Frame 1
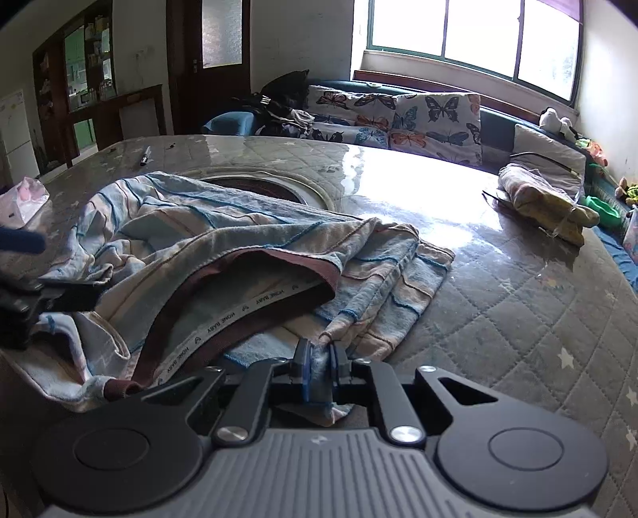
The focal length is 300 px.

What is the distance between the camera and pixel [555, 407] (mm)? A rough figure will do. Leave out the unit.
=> 151
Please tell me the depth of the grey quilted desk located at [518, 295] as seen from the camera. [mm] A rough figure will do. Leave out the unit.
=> 242
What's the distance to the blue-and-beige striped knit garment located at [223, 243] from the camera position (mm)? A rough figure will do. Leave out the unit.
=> 196
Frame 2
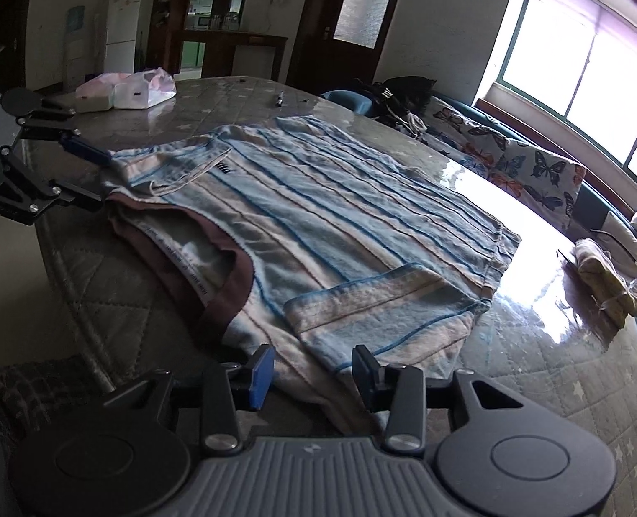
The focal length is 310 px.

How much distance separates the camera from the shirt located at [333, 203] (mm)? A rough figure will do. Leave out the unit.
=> 342
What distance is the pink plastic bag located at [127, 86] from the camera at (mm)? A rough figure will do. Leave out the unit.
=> 444
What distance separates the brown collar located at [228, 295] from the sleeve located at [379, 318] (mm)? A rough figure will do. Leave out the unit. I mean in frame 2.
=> 111
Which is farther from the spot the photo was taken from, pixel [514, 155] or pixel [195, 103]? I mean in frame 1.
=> pixel [195, 103]
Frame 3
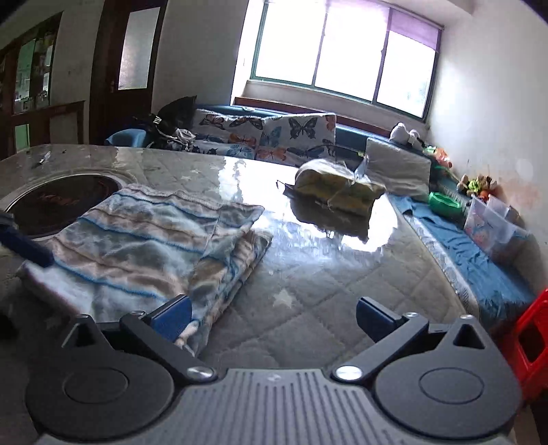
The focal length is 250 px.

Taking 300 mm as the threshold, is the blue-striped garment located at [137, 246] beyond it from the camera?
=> no
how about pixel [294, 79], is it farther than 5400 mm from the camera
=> no
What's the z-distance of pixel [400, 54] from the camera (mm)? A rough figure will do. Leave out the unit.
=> 2060
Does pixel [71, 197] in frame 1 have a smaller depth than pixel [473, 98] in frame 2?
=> yes
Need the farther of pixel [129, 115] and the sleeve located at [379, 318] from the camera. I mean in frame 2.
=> pixel [129, 115]
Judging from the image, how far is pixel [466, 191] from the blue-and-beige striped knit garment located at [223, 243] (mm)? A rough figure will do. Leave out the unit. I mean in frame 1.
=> 397
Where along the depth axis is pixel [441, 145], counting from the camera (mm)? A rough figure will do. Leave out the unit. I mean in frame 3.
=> 2058
